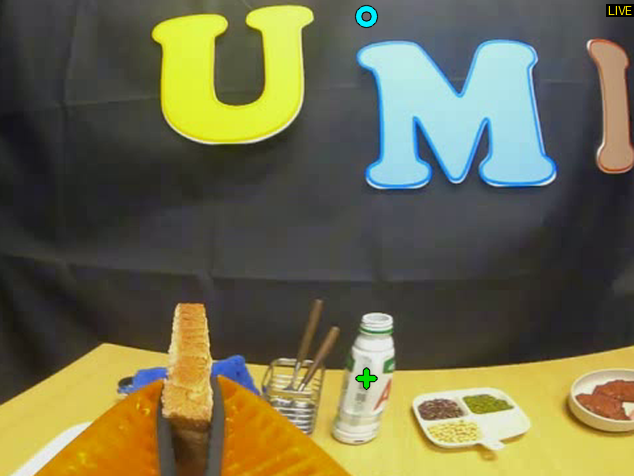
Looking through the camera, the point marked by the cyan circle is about 70.6 cm away.
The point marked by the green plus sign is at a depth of 48.1 cm.
